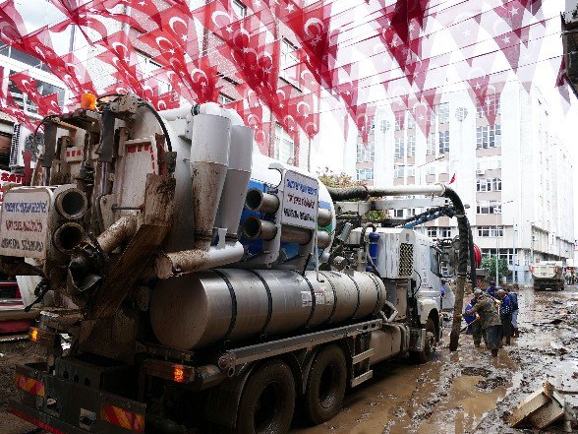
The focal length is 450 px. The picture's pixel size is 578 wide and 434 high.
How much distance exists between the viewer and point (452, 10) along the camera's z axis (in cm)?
708

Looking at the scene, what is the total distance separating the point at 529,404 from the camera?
608cm

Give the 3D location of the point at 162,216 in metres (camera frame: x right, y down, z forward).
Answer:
(-1.08, -0.01, 3.88)

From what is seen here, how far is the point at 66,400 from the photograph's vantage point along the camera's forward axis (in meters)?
4.45

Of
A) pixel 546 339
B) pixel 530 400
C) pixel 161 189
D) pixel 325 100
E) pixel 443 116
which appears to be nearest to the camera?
pixel 161 189

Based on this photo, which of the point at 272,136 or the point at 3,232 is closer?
the point at 3,232

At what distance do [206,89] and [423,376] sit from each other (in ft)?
28.0

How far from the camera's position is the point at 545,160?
5904 cm

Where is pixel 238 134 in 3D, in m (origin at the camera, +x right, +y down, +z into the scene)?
(-0.51, -0.84, 4.59)

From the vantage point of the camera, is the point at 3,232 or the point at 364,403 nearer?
the point at 3,232

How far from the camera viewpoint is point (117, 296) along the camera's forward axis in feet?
13.9

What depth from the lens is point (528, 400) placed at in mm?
6185

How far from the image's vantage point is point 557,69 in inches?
278

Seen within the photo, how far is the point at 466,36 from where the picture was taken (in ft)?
23.8

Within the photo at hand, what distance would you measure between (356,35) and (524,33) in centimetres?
286

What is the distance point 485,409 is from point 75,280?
245 inches

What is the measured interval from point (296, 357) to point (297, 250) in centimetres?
140

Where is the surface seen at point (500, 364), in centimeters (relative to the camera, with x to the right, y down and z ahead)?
(482, 335, 1017)

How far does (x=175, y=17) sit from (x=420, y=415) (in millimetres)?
8814

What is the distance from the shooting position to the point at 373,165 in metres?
56.1

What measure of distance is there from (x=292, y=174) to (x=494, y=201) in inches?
2076

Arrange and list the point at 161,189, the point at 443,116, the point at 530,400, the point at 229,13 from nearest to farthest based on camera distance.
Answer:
1. the point at 161,189
2. the point at 530,400
3. the point at 229,13
4. the point at 443,116
